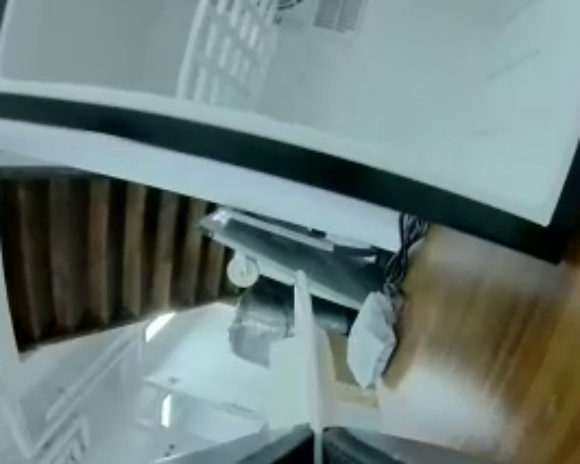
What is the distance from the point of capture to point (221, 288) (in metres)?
3.947

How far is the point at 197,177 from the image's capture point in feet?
5.029

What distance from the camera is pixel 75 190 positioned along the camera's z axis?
2.512m

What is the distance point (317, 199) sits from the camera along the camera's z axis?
1.482 m

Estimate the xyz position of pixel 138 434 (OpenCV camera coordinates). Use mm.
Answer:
(-1948, 2488, 3506)

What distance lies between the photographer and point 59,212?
2433 mm

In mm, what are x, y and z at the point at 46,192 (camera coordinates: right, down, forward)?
(-1960, -350, 2368)

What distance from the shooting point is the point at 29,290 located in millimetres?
2319

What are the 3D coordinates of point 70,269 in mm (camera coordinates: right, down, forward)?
(-1934, 291, 2627)

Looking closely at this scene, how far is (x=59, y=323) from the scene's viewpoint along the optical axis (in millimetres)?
2687

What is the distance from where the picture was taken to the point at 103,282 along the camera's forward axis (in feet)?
9.201

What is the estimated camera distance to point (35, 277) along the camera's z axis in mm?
2380
